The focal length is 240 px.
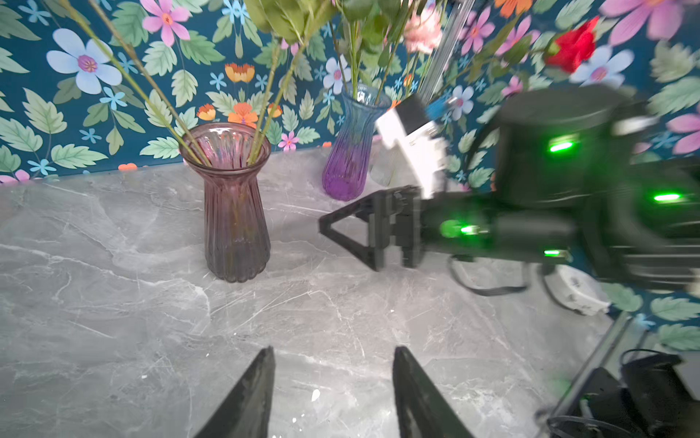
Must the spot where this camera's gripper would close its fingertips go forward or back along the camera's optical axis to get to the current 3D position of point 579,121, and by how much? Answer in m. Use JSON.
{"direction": "forward", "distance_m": 0.043}

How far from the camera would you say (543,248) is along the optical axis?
182 mm

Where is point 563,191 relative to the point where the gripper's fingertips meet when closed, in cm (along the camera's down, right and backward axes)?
(-6.9, 15.0, -6.6)

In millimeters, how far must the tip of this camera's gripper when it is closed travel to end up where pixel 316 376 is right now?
286

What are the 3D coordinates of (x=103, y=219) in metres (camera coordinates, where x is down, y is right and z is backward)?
(-0.004, -0.406, -0.426)

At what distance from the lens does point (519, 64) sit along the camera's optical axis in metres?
0.609

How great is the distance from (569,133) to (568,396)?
0.465 meters

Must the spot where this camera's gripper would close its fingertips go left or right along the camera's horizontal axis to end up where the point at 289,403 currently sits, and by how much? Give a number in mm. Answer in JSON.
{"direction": "left", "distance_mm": 59}

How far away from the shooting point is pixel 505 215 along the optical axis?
0.193 metres

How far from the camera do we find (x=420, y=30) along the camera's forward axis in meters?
0.448

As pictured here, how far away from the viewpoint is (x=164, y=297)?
363 mm

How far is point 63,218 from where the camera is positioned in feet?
1.349

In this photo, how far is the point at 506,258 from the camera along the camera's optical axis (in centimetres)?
20.0

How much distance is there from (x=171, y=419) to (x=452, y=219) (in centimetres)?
36.4

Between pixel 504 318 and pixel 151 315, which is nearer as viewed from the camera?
pixel 151 315

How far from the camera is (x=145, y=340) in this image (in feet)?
1.057

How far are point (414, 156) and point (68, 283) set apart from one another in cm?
49.3

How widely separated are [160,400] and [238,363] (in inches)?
3.48

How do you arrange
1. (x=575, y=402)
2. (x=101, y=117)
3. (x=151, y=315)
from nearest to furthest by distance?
(x=151, y=315) < (x=575, y=402) < (x=101, y=117)

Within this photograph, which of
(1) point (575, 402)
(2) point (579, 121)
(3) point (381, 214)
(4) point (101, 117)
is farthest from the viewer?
(4) point (101, 117)

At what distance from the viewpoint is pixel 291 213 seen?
529mm

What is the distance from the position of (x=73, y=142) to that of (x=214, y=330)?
1.472 feet

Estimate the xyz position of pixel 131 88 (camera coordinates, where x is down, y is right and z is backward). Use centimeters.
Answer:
(-23.6, -38.5, -45.9)

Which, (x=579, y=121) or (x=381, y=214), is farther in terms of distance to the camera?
(x=381, y=214)

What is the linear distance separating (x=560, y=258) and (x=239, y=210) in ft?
1.059

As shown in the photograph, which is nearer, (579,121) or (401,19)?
(579,121)

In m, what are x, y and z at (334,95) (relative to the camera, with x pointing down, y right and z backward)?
(-0.330, -0.005, -0.683)
